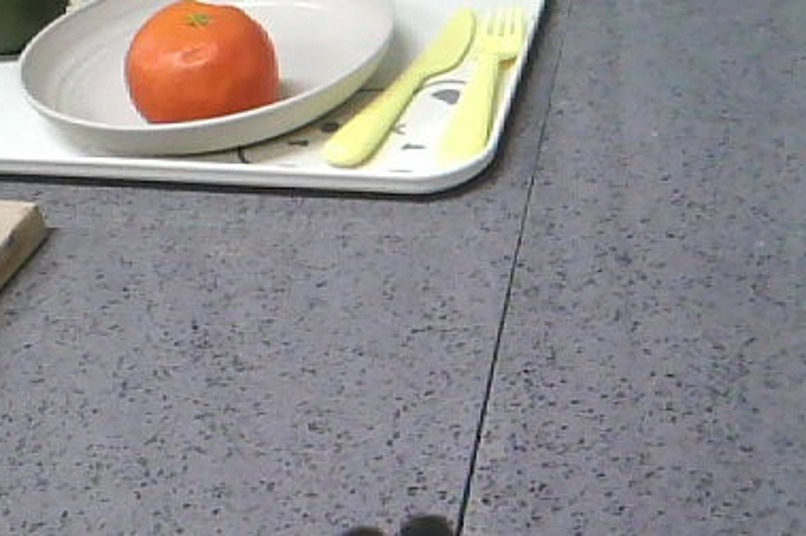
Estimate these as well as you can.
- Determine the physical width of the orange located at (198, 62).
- 0.068 meters.
